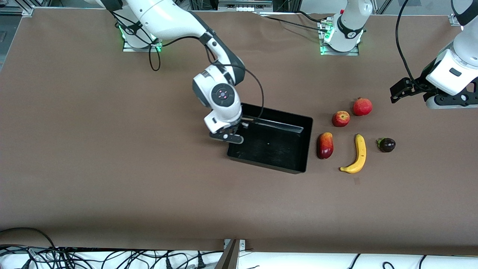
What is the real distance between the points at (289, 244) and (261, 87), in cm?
70.7
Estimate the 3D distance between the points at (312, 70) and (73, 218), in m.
1.257
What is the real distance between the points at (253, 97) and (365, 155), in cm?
55.7
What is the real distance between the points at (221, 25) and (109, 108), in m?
0.709
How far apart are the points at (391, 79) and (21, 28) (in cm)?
194.0
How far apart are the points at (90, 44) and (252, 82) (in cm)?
86.7
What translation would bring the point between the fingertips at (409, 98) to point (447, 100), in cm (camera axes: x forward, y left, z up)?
-18.6, 5.1, -3.2
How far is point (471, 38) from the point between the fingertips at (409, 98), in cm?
26.3
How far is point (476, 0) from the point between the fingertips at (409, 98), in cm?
30.5
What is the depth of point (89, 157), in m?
1.075
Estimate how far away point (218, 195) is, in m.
1.024
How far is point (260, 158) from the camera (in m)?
1.067
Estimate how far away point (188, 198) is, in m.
1.020
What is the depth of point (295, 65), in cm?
123.2
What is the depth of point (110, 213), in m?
0.999
